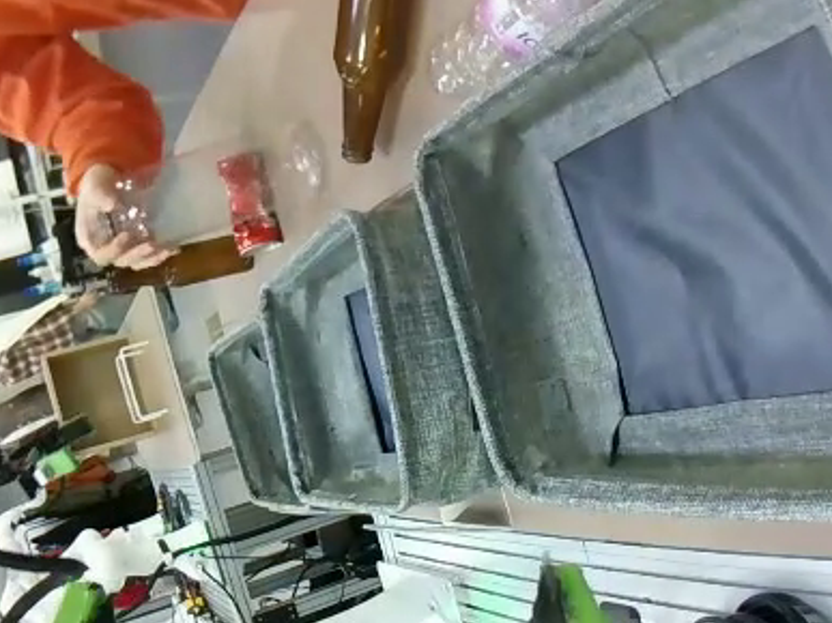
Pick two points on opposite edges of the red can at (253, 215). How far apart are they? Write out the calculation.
Actual span ≈ 11.7 cm
Edges: (238, 156), (262, 251)
Apparent span = √((262 − 238)² + (251 − 156)²) = 98 px
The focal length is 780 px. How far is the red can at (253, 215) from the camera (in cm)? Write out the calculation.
Distance from the camera = focal length × actual span / apparent span = 780 × 11.7 / 98 = 93.1 cm
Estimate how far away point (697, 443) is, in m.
0.397
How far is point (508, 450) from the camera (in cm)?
45.4
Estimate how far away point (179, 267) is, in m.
0.990
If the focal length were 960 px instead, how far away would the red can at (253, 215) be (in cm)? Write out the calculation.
Distance from the camera = focal length × actual span / apparent span = 960 × 11.7 / 98 = 114.6 cm
